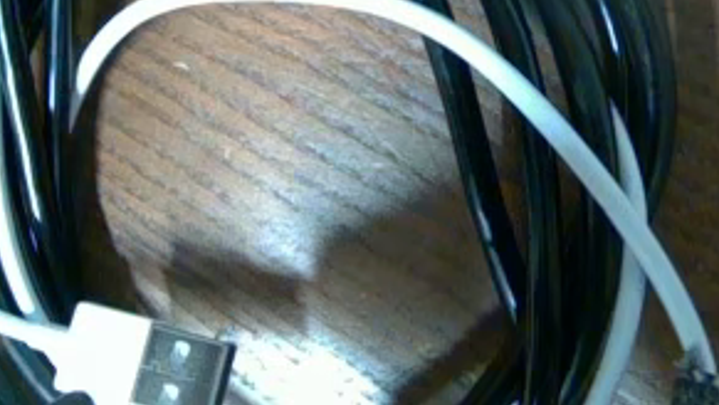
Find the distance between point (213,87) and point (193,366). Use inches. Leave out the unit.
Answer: 1.7
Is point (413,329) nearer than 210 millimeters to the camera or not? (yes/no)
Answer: Yes.
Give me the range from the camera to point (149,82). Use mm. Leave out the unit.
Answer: 130
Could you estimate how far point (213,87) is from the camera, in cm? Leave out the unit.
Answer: 12.5
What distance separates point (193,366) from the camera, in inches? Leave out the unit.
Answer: 4.9
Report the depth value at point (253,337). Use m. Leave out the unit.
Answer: 0.128
